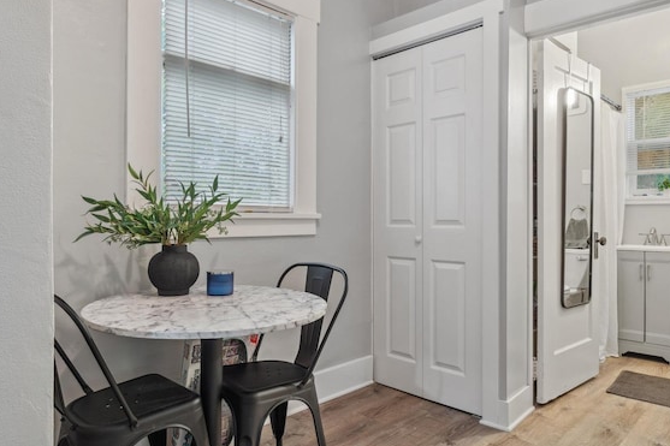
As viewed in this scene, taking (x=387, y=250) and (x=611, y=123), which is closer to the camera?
(x=387, y=250)

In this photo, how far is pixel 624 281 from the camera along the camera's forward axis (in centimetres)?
381

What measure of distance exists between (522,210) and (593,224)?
106 cm

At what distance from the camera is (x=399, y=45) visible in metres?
2.90

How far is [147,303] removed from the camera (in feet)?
5.68

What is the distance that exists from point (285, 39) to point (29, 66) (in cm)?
197

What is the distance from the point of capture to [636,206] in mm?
4111

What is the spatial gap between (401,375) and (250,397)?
1.51 m

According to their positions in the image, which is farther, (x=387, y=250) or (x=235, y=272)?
(x=387, y=250)

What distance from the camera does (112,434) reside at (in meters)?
1.37

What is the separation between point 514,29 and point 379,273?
1.62 meters

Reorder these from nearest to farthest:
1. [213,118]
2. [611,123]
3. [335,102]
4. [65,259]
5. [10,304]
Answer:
[10,304]
[65,259]
[213,118]
[335,102]
[611,123]

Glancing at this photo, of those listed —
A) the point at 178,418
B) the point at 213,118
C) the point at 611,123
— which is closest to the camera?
the point at 178,418

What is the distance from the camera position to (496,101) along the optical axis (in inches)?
96.2

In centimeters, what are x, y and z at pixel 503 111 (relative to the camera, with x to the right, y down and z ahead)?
(88, -58, 243)

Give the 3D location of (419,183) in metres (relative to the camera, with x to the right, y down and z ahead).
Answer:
(0.51, -0.24, 2.83)

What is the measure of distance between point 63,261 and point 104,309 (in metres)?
0.35

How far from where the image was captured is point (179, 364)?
84.9 inches

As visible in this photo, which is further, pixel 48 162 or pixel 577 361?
pixel 577 361

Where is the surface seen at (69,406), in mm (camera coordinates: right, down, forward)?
(-856, 594, 1528)

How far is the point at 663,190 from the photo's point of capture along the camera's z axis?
4026mm

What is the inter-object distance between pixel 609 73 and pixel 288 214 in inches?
137

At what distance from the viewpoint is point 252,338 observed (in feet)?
7.17
